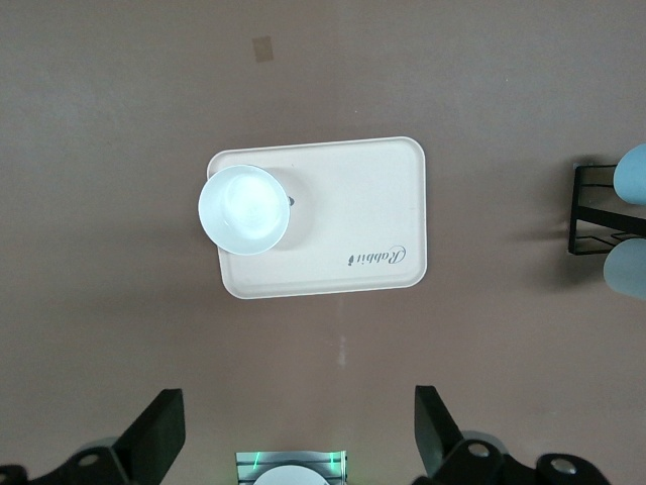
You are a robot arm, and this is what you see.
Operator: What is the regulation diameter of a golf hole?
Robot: A golf hole is 4.25 inches, or about 108 mm, in diameter.
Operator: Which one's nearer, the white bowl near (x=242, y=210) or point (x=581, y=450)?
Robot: white bowl near (x=242, y=210)
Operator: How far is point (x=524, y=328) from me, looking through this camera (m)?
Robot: 0.619
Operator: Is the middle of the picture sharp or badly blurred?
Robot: The middle of the picture is reasonably sharp.
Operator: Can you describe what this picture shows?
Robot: A round white cup or bowl sits over the left side of a pale tray on a brownish surface, with a black rack holding pale blue cup-like objects at the right and dark gripper parts along the bottom.
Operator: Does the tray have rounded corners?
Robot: Yes, the tray's corners are rounded.
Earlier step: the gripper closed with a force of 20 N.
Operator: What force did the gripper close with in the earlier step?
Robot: The gripper closed with a force of 20 N.
